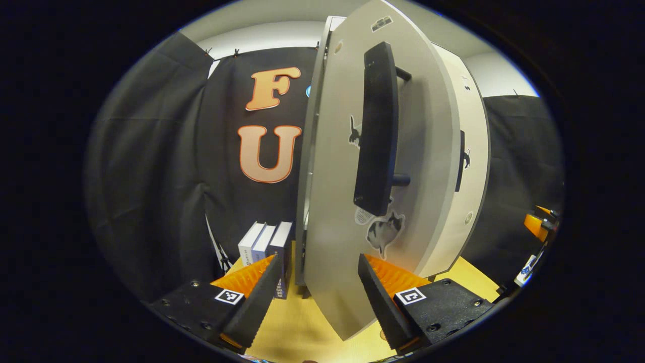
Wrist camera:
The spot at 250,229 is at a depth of 0.401 m.
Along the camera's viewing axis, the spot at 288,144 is 0.692 m out.
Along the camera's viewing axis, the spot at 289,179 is 0.717 m out.
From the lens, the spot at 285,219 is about 0.749 m away.
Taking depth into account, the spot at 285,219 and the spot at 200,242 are 0.518 m apart.
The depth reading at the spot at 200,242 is 0.629 m.
